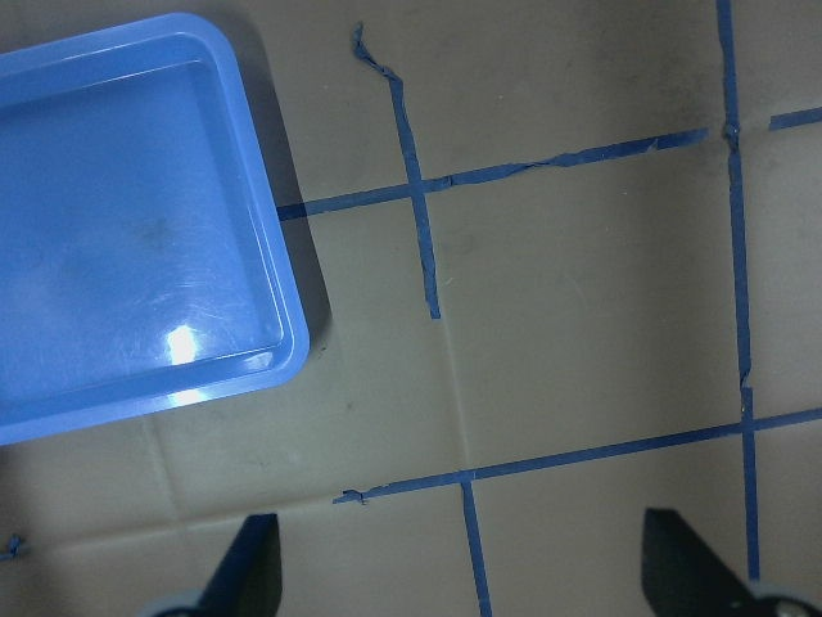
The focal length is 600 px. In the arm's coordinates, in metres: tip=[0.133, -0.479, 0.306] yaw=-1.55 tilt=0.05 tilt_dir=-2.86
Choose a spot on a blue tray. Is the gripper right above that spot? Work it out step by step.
Blue tray: at (149, 292)
Spot straight below the gripper: (424, 318)
Offset right in the picture ~ -0.210 m
Offset up in the picture ~ 0.026 m
Picture right, in the arm's axes = (cos(yaw), sin(yaw)) = (cos(-1.55), sin(-1.55)) = (0.021, -1.000)
Picture up, in the arm's axes = (-sin(yaw), cos(yaw)) = (1.000, 0.021)
Move = offset right * picture right + offset up * picture up = -0.210 * (0.021, -1.000) + 0.026 * (1.000, 0.021) = (0.022, 0.211) m
New position = tip + move = (0.133, -0.479) + (0.022, 0.211) = (0.155, -0.268) m
Length of the move = sqrt(0.022**2 + 0.211**2) = 0.212 m
Lined up (within 0.02 m)? 0.212 >= 0.02, so no
